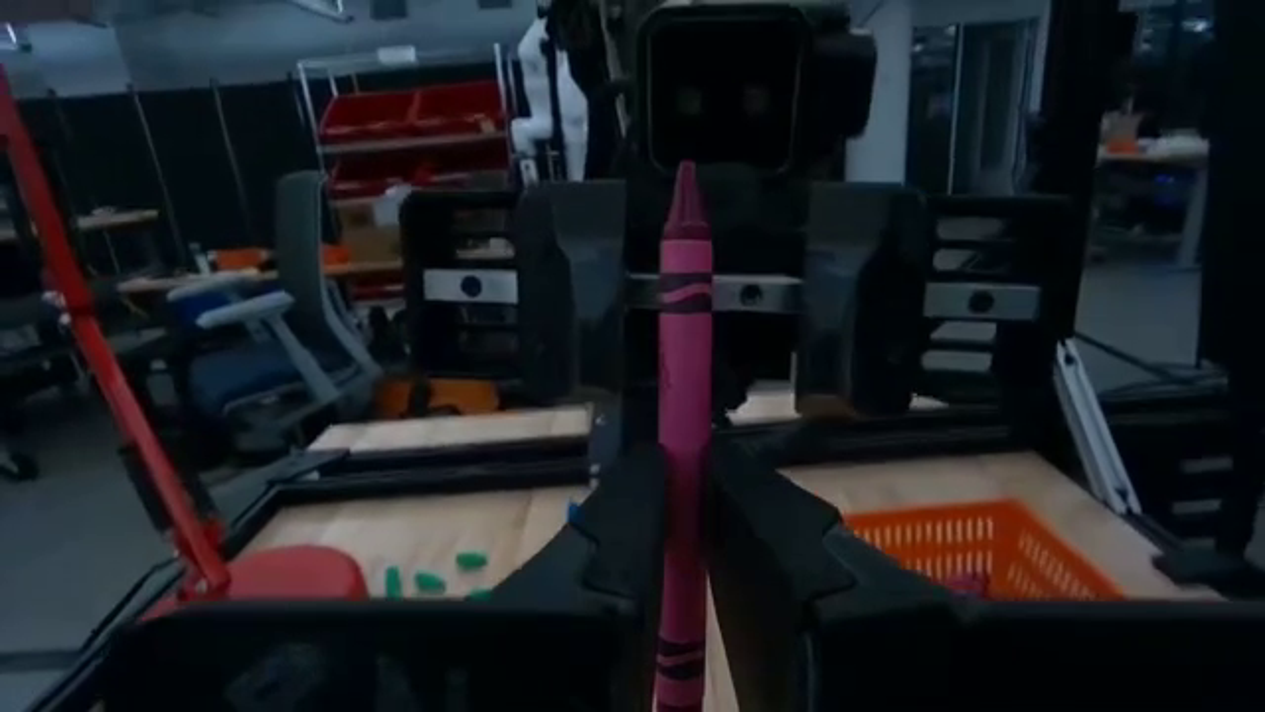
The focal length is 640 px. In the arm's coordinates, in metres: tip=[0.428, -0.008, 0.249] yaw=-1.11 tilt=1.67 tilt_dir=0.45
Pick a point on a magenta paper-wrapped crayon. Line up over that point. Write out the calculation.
Magenta paper-wrapped crayon: pixel (686, 234)
Going straight down, the gripper lands at: (695, 473)
Gap right in the picture ≈ 0.001 m
Gap up in the picture ≈ 0.002 m
Picture right, in the arm's axes = (cos(yaw), sin(yaw)) = (cos(-1.11), sin(-1.11)) = (0.445, -0.896)
Picture up, in the arm's axes = (-sin(yaw), cos(yaw)) = (0.896, 0.445)
Move = gap right × picture right + gap up × picture up = 0.001 × (0.445, -0.896) + 0.002 × (0.896, 0.445) = (0.002, 0.000) m
Goal = tip + move = (0.428, -0.008) + (0.002, 0.000) = (0.430, -0.008) m
Distance to move = √(0.002² + 0.000²) = 0.002 m
Lined up before the move (within 0.02 m)? 0.002 < 0.02, so yes
